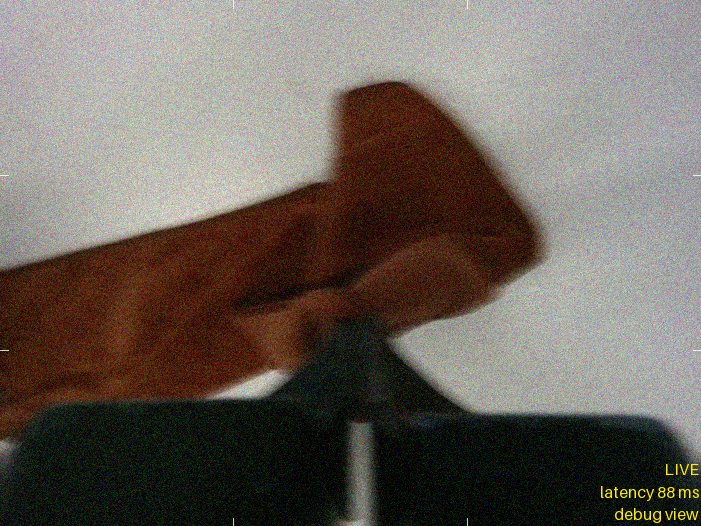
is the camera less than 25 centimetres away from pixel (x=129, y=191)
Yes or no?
no

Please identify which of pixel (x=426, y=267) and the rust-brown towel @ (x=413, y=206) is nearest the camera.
pixel (x=426, y=267)

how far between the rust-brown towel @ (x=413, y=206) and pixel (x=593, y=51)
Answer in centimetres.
13.1

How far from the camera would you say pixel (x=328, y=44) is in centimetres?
27.6

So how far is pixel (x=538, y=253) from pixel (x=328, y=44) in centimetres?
18.0

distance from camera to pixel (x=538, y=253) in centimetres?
27.3

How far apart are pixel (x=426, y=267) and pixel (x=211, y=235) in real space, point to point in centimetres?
17.8

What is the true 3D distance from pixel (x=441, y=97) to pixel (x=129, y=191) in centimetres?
22.5

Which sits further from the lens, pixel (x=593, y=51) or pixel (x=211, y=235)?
pixel (x=211, y=235)

